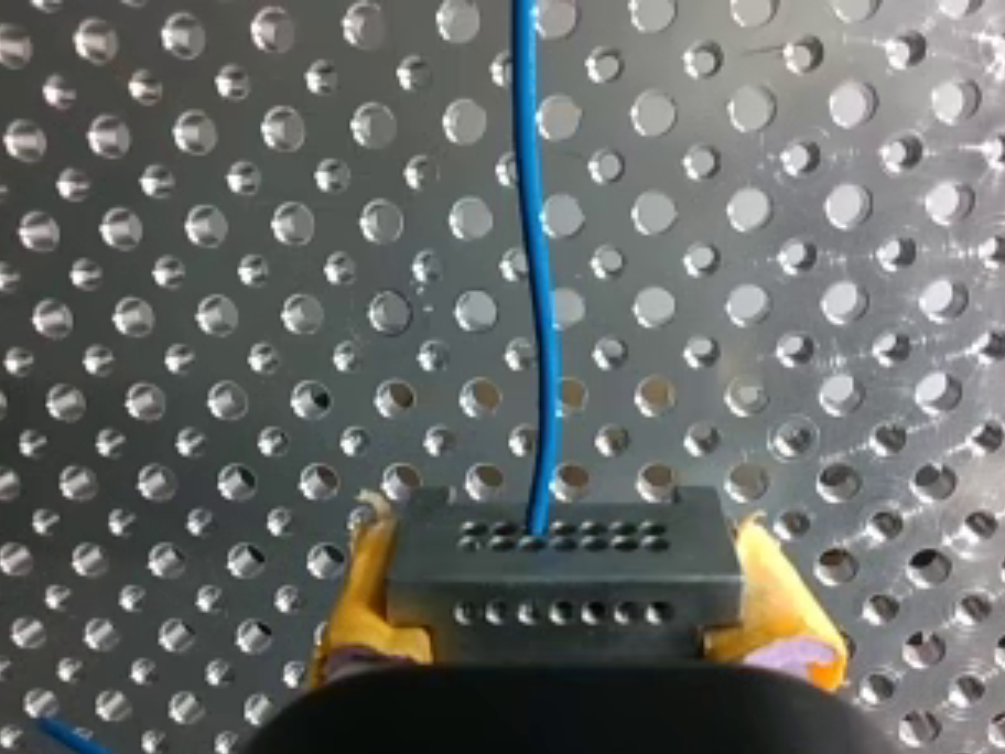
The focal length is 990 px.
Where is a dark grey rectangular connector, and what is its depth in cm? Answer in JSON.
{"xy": [606, 590], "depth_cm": 12.2}
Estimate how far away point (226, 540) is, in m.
0.24
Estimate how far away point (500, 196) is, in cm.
21.6
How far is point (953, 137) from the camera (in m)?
0.20
